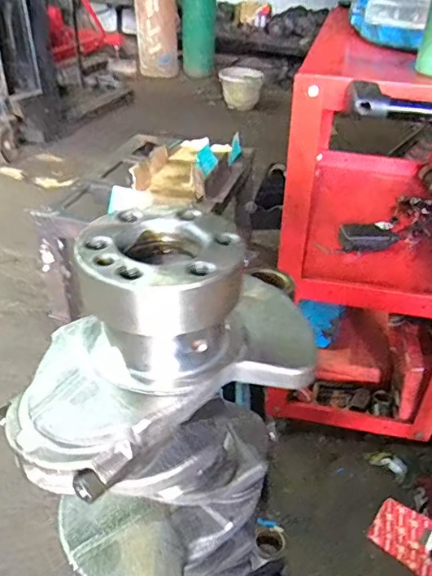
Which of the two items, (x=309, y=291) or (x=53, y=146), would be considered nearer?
(x=309, y=291)

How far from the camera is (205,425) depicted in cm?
30.5

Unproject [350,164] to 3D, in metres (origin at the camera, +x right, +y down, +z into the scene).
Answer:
(0.345, -0.305, 1.350)

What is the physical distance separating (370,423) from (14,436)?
35.16 inches

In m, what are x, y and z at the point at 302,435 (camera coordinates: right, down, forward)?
(0.186, 0.318, 1.061)

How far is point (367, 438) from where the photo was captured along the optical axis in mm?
1043

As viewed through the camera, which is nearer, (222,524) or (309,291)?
(222,524)

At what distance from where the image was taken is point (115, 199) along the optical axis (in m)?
1.342

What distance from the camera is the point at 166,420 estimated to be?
0.798 ft

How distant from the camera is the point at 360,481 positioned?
97.1cm

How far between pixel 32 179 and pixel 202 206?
1.168 meters

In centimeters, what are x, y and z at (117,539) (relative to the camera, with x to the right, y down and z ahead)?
(-6.8, 17.5, 33.9)

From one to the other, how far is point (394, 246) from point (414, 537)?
54.9 centimetres

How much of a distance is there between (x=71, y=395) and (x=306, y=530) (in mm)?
782

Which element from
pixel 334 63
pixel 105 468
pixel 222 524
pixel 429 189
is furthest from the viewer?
pixel 429 189

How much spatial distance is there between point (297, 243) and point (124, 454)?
0.623 meters

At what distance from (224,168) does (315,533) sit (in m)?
0.971

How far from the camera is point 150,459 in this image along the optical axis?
27.3 cm

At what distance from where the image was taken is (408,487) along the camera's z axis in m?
0.974

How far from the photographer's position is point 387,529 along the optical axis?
2.806ft

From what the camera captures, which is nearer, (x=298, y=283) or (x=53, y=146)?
(x=298, y=283)

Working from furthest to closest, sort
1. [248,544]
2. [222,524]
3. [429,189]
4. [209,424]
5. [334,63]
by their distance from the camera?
[429,189] > [334,63] > [248,544] > [222,524] > [209,424]

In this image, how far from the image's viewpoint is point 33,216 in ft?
3.986
